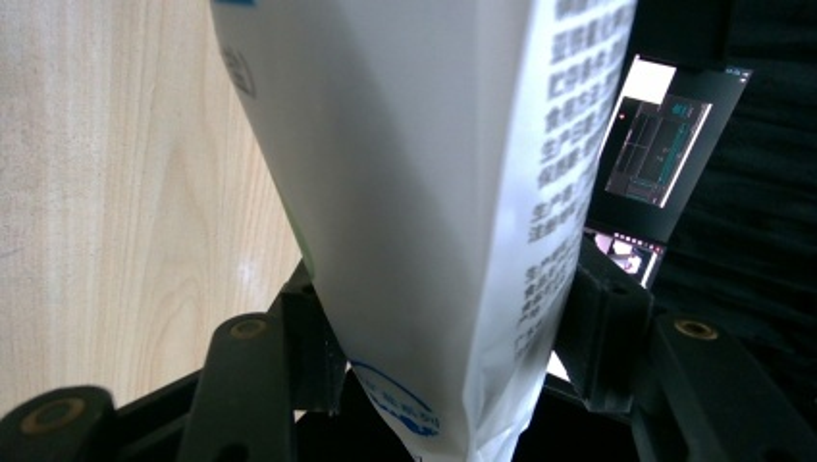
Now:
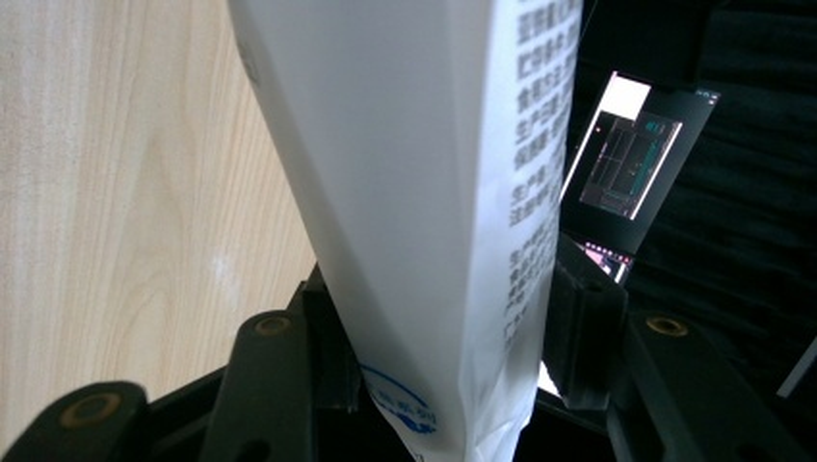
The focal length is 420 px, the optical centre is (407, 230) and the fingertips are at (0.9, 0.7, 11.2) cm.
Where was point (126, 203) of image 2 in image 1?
[152, 213]
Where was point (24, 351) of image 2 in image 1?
[62, 363]
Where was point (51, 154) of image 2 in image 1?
[77, 168]
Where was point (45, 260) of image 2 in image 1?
[77, 274]
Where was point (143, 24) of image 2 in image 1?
[160, 32]
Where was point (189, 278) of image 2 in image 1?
[217, 285]
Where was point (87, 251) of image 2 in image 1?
[117, 262]
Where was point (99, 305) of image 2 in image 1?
[131, 315]
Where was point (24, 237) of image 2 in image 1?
[55, 251]
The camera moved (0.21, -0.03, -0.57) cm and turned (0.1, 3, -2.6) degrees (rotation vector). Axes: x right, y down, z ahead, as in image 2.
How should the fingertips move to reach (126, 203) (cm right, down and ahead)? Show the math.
In image 1: (152, 213)
Lens distortion: small
Without the rotation = (152, 213) rotated by (-0.1, -3, 2.6) degrees = (122, 201)
Parallax in x = 122 - 126 = -4 px, too small to triangulate
Depth by eye ~ 19.4 cm
Right of the camera = (x - centre x) * depth / focal length = (126 - 407) * 19.4 / 420 = -13.0 cm
Down from the camera = (y - centre y) * depth / focal length = (203 - 230) * 19.4 / 420 = -1.2 cm
From the fingertips = (right, down, depth) - fingertips = (-13.0, -1.2, 19.4) - (0.9, 0.7, 11.2) = (-13.9, -1.9, 8.2) cm
If I closed now, would that point be between the fingertips? no
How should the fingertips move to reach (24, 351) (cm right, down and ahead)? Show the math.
In image 1: (62, 363)
Lens distortion: small
Without the rotation = (62, 363) rotated by (-0.1, -3, 2.6) degrees = (17, 353)
Parallax in x = 17 - 24 = -7 px, too small to triangulate
Depth by eye ~ 17.7 cm
Right of the camera ~ -16.3 cm
Down from the camera ~ 5.1 cm
From the fingertips = (right, down, depth) - fingertips = (-16.3, 5.1, 17.7) - (0.9, 0.7, 11.2) = (-17.2, 4.4, 6.5) cm
If I closed now, would that point be between the fingertips? no
